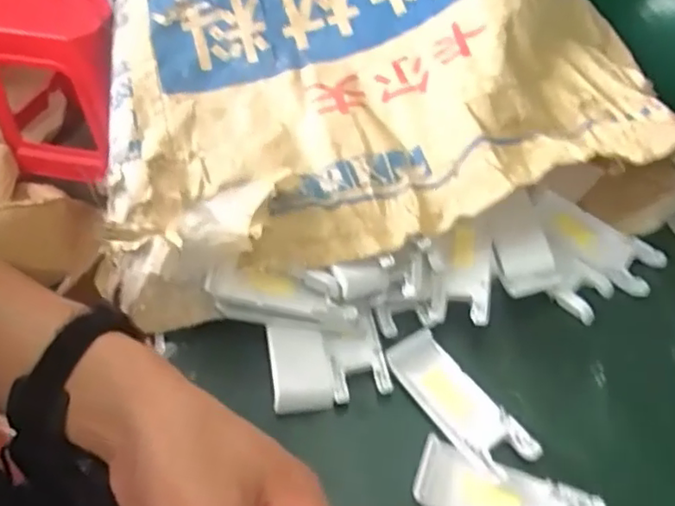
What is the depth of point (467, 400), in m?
0.39
